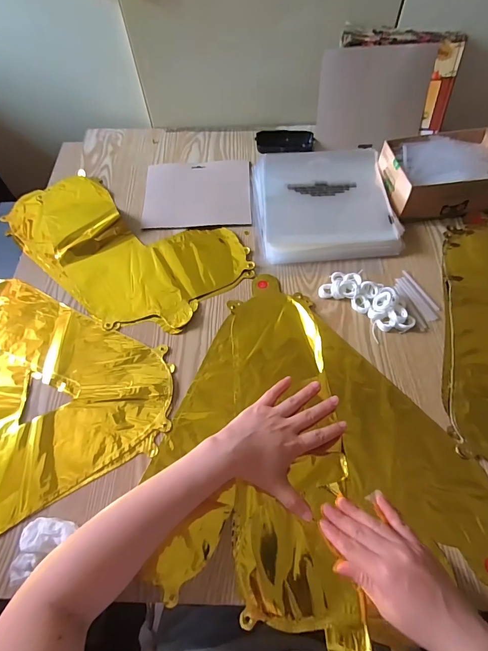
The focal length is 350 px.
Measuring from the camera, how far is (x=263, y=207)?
1.972 feet

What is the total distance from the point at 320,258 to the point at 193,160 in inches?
13.95

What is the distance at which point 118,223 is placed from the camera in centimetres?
60.4

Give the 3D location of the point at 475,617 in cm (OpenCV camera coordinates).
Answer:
(19.9, 25.1, 30.7)

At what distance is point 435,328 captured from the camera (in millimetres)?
501

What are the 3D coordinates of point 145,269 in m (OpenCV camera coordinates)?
(-0.160, -0.091, 0.567)

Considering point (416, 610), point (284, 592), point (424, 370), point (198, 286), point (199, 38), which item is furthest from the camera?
point (199, 38)

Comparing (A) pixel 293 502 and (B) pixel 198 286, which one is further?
(B) pixel 198 286

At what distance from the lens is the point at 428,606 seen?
0.995 ft

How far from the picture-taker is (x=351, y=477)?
0.408m

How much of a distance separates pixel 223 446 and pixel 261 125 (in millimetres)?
683

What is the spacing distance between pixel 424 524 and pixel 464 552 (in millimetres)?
42

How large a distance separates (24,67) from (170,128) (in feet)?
1.754

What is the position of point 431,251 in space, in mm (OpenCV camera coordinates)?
(300, -119, 570)

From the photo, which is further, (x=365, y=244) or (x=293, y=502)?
(x=365, y=244)

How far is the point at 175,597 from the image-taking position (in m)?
0.355

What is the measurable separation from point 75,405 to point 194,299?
0.220 meters

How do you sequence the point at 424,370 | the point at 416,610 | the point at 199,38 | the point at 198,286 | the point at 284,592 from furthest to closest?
1. the point at 199,38
2. the point at 198,286
3. the point at 424,370
4. the point at 284,592
5. the point at 416,610

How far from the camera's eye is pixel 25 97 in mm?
961

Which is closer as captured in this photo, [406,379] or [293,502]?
[293,502]

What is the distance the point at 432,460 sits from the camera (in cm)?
41.5

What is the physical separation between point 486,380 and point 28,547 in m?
0.564

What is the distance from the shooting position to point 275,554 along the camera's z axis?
1.215 feet
